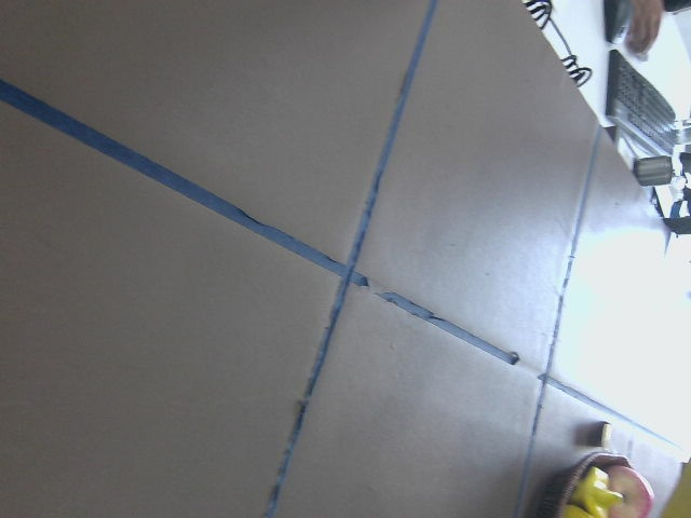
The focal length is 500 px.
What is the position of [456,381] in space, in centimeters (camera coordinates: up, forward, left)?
(-12.5, 52.4, -11.5)

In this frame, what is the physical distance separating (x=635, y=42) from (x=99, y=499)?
4.141 ft

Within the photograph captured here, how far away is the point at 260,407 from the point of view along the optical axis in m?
0.358

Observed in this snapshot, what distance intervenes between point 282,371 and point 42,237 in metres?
0.181

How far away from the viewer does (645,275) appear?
3.076 ft

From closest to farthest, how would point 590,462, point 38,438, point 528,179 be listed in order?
point 38,438, point 528,179, point 590,462

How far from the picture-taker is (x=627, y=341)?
0.880 m

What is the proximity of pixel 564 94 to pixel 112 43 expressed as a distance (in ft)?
1.965

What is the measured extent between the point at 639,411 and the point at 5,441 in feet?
3.300

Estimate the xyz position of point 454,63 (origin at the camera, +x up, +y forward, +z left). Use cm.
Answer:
(20.2, 51.0, -11.0)

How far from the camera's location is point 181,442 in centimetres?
31.8

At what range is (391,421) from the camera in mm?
455

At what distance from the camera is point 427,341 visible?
489 mm

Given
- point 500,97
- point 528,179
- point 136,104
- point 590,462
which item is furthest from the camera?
point 590,462

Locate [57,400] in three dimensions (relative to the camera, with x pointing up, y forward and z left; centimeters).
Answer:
(-7.5, 26.9, 15.5)

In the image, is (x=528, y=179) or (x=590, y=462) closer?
(x=528, y=179)

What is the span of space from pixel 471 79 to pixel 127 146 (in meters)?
0.376

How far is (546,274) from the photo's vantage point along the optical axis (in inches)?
26.09

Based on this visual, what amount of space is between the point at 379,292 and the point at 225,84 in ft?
0.692

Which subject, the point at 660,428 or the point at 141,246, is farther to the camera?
the point at 660,428

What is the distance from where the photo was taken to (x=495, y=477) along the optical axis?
584mm

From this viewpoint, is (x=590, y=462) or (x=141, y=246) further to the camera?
(x=590, y=462)

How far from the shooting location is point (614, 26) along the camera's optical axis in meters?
1.010
